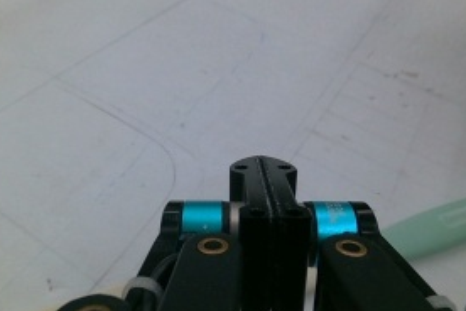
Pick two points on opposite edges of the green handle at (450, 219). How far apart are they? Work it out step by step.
Actual span ≈ 1.9 cm
Opposite edges: (445, 205), (459, 244)
Span in pixels = √((459 − 445)² + (244 − 205)²) = 41 px
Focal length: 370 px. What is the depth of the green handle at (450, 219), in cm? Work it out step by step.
Depth = focal length × actual span / span in pixels = 370 × 1.9 / 41 = 17.1 cm
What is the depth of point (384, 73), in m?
0.245
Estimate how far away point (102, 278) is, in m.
0.135
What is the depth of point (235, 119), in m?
0.199
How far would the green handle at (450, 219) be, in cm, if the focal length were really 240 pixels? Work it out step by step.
Depth = focal length × actual span / span in pixels = 240 × 1.9 / 41 = 11.1 cm
